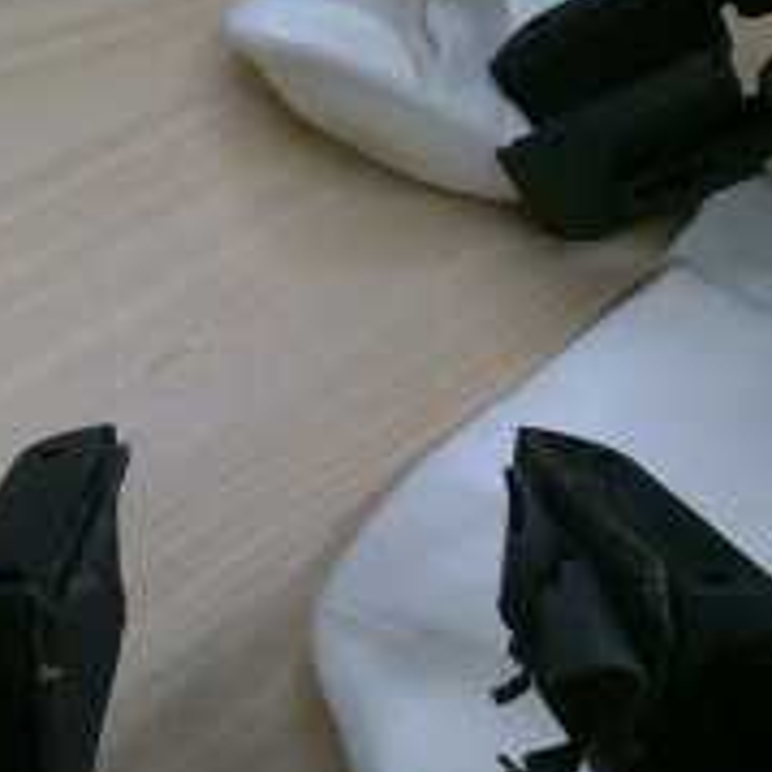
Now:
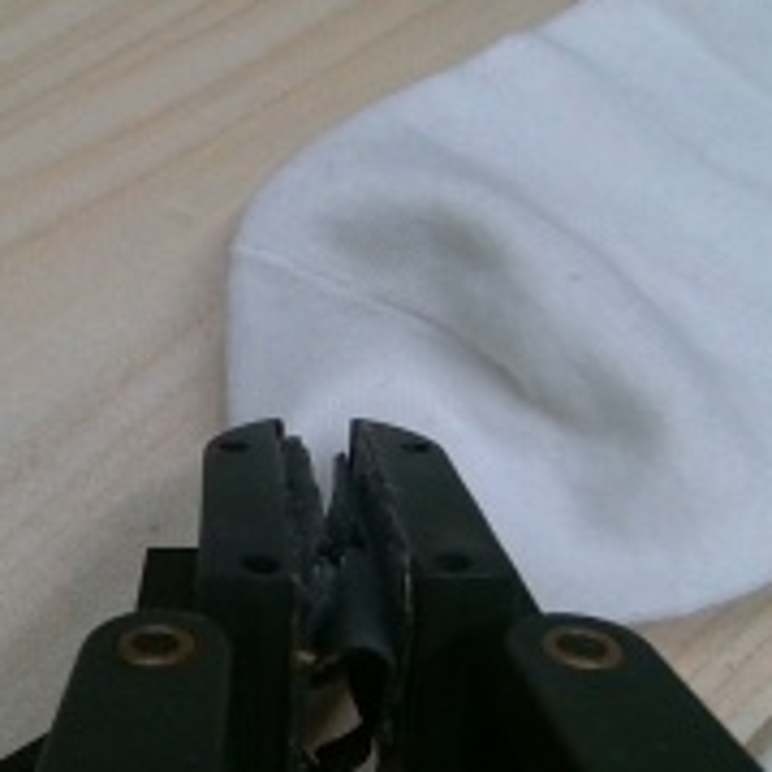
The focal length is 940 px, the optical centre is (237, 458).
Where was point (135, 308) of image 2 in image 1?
[69, 132]
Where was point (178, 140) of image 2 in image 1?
[107, 38]
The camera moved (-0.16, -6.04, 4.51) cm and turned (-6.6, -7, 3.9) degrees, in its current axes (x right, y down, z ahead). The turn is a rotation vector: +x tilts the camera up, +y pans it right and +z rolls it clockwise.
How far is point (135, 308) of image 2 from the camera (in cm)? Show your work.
Same point in image 1: (69, 132)
Lens distortion: small
Without the rotation = (69, 132) rotated by (6.6, 7, -3.9) degrees = (154, 20)
Disparity in y = 20 - 308 = -288 px
Pixels from centre = 20 - 458 = -438 px
Depth = (focal length * move down - pixels from centre * move ahead) / disparity = (940 * (-6.04) - (-438) * 4.51) / (-288) = (-5677.6 - (-1975.38)) / (-288) = -3702.22 / (-288) = 12.9 cm
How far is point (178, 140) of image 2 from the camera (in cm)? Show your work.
Same point in image 1: (107, 38)
Lens distortion: small
Without the rotation = (107, 38) rotated by (6.6, 7, -3.9) degrees = (185, -87)
Disparity in y = -87 - 140 = -227 px
Pixels from centre = -87 - 458 = -545 px
Depth = (focal length * move down - pixels from centre * move ahead) / disparity = (940 * (-6.04) - (-545) * 4.51) / (-227) = (-5677.6 - (-2457.95)) / (-227) = -3219.65 / (-227) = 14.2 cm
